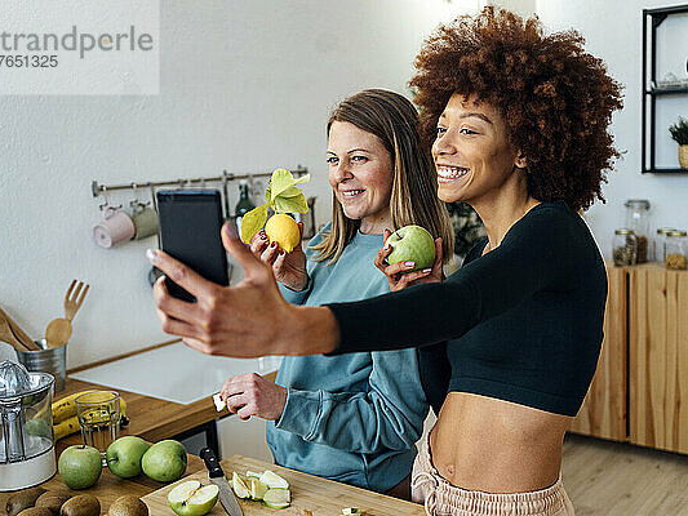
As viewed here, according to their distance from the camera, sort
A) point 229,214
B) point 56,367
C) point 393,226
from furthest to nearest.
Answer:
point 229,214
point 56,367
point 393,226

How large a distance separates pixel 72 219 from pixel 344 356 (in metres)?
1.26

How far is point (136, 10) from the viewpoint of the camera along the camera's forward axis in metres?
2.44

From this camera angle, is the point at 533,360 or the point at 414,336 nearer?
the point at 414,336

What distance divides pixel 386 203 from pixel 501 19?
0.40 meters

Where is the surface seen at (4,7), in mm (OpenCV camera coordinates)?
(-944, -699, 2124)

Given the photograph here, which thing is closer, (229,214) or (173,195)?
(173,195)

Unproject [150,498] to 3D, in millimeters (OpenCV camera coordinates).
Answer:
(-336, 418, 1323)

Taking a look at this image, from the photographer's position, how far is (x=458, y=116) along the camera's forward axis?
46.1 inches

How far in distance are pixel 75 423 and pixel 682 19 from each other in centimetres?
315

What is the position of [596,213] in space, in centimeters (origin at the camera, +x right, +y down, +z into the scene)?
(131, -23, 391)

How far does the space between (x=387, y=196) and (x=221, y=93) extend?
4.85 ft

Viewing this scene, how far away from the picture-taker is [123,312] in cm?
250

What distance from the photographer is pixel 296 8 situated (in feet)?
9.75

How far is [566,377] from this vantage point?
1111 millimetres

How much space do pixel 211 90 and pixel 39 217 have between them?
2.56 feet

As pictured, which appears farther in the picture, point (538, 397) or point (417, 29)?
point (417, 29)

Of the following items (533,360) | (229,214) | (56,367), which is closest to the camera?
(533,360)

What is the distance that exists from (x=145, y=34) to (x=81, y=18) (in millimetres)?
219

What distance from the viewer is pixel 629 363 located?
3488mm

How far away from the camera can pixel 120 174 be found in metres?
2.43

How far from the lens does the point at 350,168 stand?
1.42m

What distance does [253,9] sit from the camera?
111 inches
